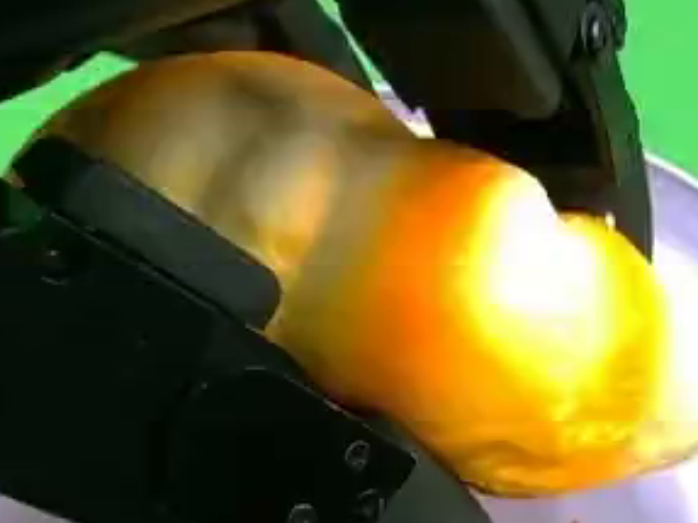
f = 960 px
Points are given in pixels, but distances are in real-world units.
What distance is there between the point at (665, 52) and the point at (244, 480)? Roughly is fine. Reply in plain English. My estimate is 0.31 meters.
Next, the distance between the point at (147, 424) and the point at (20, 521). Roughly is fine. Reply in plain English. About 0.10 meters apart.
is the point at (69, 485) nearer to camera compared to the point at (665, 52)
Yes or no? yes
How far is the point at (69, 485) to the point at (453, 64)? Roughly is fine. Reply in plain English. Approximately 0.07 meters.
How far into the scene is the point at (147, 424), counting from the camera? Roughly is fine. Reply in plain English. 0.09 meters from the camera.
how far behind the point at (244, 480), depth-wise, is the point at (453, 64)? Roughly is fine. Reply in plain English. by 0.03 meters
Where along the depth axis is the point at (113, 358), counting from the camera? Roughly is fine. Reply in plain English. Maybe 0.09 meters.
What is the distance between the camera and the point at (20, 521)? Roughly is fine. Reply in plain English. The camera is 0.18 meters from the point at (20, 521).
